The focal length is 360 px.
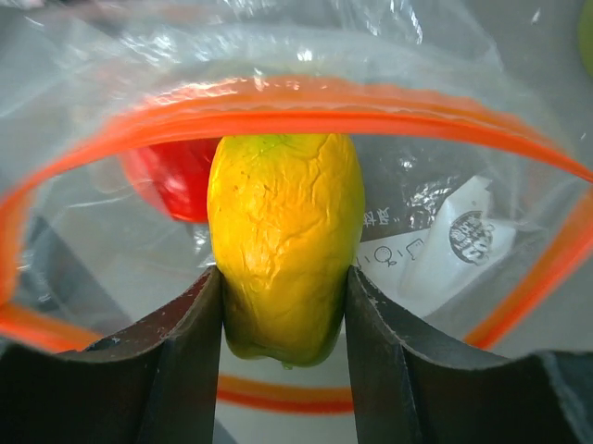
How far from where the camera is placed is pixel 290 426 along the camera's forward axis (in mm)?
198

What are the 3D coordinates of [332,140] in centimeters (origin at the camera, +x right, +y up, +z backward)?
(1.3, 3.1, -13.3)

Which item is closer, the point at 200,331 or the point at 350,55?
the point at 200,331

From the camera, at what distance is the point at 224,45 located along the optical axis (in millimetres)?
241

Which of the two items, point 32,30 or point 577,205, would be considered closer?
point 577,205

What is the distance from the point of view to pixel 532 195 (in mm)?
187

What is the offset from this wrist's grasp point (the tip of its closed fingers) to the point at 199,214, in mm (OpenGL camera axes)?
(-49, 26, -50)

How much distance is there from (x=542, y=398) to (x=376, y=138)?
19.7 cm

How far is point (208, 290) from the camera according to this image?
0.376 feet

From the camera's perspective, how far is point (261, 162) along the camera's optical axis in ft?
0.416

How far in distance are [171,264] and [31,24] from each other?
237mm

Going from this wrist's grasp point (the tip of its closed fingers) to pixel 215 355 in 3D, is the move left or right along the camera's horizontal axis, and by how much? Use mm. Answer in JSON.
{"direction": "left", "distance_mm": 21}

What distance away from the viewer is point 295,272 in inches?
4.74

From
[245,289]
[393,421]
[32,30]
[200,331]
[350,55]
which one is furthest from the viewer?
[32,30]

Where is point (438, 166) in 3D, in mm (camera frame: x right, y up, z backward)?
(82, 34, -207)

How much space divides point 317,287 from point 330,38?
0.595 feet

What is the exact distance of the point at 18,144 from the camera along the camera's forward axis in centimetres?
27.4

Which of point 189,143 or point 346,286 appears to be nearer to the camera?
point 346,286

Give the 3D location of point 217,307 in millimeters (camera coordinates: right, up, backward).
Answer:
(-24, -25, -110)

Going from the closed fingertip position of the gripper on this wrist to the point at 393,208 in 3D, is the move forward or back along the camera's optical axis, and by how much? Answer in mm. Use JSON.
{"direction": "forward", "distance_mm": 59}

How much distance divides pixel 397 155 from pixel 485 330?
10.7 centimetres

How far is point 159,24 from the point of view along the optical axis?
0.849 ft

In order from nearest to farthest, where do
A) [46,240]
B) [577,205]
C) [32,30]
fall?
[577,205]
[46,240]
[32,30]

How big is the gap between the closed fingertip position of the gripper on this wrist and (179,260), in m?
0.107

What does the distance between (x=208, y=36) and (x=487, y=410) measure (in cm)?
26.6

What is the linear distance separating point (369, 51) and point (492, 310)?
16.9 cm

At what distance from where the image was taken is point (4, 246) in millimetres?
249
